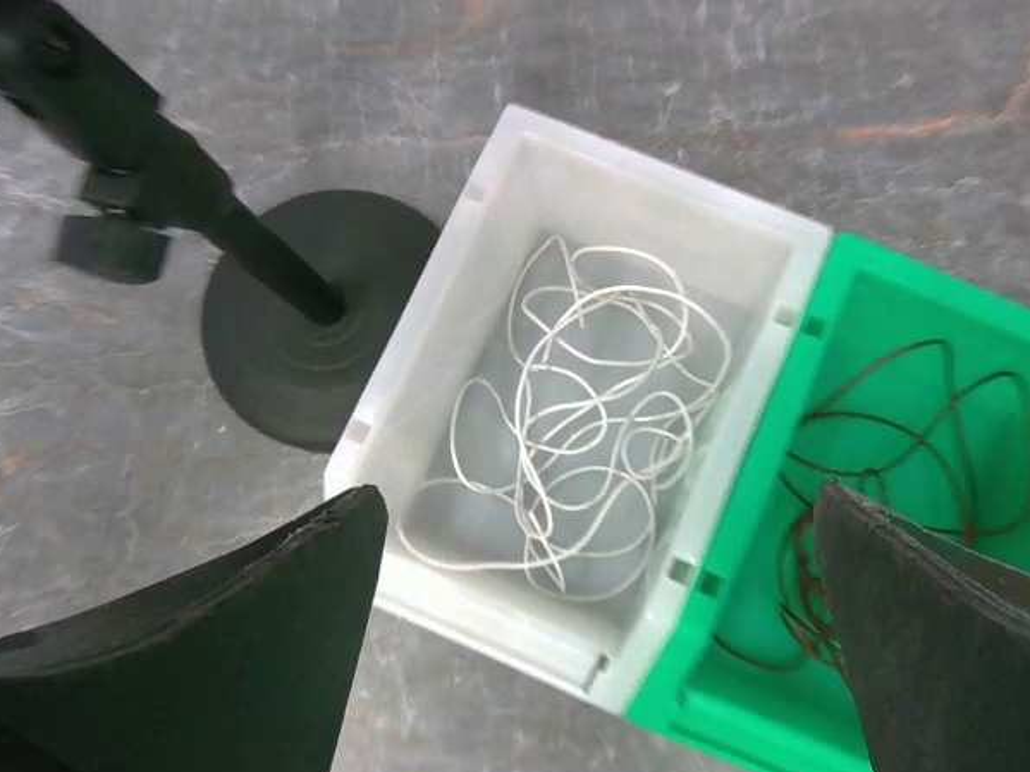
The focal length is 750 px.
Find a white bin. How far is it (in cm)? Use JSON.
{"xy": [563, 184], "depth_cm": 27.1}
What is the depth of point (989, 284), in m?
0.328
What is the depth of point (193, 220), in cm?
19.0
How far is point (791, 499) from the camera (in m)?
0.307
